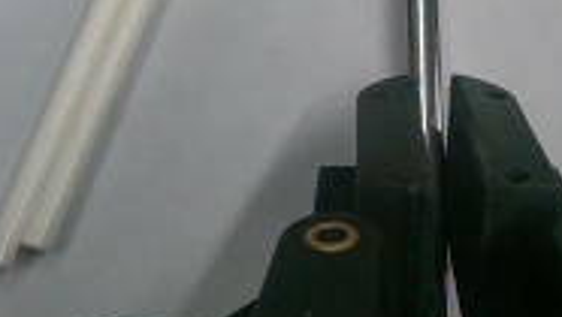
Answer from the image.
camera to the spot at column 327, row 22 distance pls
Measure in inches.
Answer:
That's 4.8 inches.
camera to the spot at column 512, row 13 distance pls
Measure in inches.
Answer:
That's 4.9 inches.
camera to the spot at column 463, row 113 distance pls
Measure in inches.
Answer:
That's 3.4 inches.
